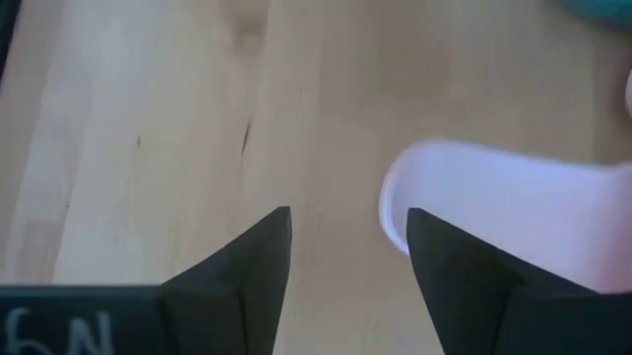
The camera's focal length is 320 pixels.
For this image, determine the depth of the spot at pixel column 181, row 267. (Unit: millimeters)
Around 234 mm

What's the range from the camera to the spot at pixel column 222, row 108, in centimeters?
Around 25.0 cm

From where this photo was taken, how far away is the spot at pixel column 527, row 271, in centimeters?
Around 6.5 cm

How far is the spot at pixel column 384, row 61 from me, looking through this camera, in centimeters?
Around 23.6 cm

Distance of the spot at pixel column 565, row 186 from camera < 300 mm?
Yes

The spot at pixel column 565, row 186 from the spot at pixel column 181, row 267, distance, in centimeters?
Around 26.8 cm

